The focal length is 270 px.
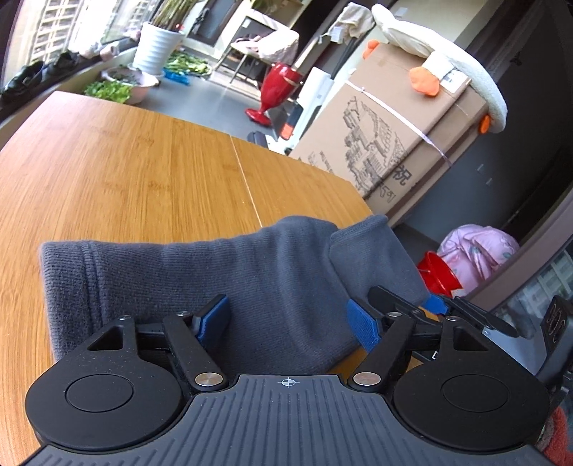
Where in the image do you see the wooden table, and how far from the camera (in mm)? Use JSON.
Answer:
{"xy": [125, 172], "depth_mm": 196}

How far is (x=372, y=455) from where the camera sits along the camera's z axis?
0.036 meters

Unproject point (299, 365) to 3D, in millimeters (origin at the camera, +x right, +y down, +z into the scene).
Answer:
(7, 73, 142)

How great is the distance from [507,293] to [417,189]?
16.29 inches

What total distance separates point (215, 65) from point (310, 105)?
84.65 inches

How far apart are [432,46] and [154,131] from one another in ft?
2.030

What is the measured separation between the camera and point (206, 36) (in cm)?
267.1

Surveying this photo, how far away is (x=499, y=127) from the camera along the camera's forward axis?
1.750ft

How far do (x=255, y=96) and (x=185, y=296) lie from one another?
285.7cm

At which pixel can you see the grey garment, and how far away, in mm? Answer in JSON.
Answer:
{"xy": [215, 280], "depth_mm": 143}

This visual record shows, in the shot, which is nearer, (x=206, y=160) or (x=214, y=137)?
(x=206, y=160)

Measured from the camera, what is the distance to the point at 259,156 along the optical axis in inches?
14.19

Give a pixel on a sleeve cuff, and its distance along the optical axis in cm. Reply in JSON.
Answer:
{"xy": [372, 258], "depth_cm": 20.8}

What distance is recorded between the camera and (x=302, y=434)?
0.143 ft

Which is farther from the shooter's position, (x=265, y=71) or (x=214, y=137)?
(x=265, y=71)

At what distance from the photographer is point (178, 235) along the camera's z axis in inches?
7.42

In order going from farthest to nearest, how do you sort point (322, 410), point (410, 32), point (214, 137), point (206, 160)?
point (410, 32) → point (214, 137) → point (206, 160) → point (322, 410)

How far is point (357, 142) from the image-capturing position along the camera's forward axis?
0.698m

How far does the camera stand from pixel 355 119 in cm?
73.4

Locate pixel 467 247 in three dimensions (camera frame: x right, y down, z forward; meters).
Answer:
(0.904, 0.052, 1.129)
